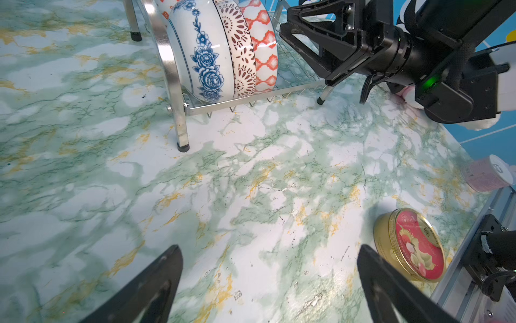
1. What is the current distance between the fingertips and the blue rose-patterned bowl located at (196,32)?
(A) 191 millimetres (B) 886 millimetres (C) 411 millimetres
(A) 191 millimetres
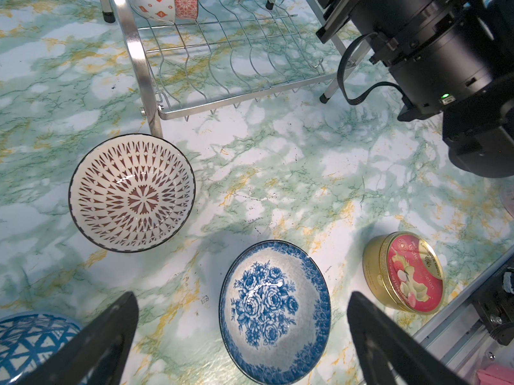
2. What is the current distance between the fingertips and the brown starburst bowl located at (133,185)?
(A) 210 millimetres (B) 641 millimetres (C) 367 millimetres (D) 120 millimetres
(A) 210 millimetres
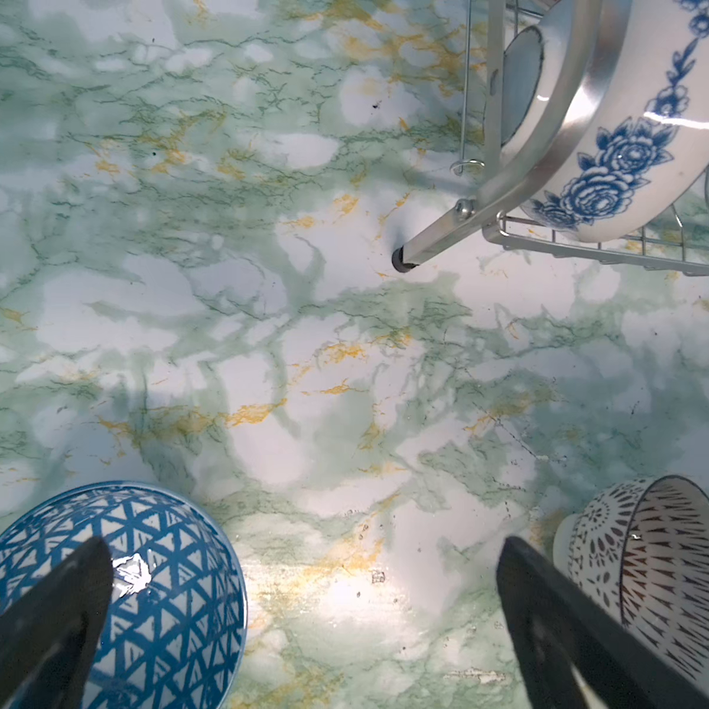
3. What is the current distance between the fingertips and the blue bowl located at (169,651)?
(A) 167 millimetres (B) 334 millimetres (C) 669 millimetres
(A) 167 millimetres
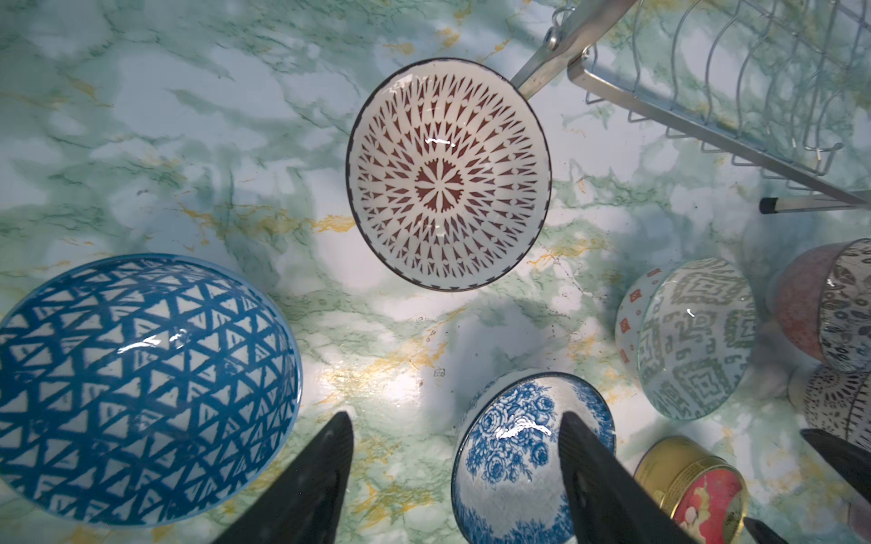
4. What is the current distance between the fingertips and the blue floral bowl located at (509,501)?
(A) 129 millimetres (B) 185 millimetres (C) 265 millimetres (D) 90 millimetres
(B) 185 millimetres
